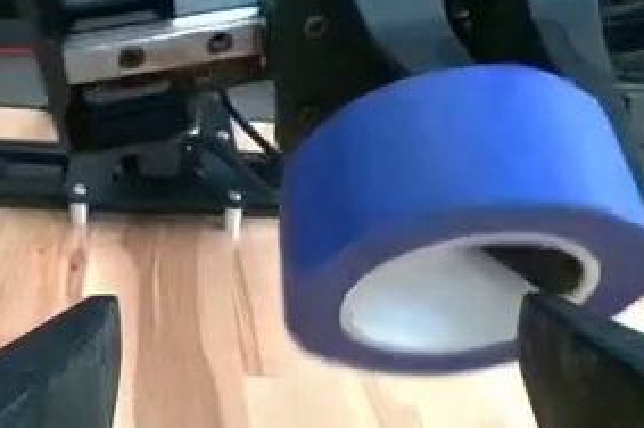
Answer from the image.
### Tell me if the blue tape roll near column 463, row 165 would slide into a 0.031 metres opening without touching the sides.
no

